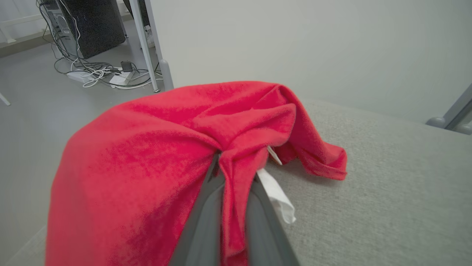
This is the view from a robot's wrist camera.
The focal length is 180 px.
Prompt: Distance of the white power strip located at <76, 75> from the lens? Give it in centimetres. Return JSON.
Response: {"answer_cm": 118.6}

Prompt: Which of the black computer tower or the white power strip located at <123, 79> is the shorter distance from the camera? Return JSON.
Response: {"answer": "white power strip"}

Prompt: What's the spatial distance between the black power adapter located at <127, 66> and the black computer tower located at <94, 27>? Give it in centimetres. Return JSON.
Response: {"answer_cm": 66.8}

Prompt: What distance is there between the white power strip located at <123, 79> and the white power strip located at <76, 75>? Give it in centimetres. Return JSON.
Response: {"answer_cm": 36.0}

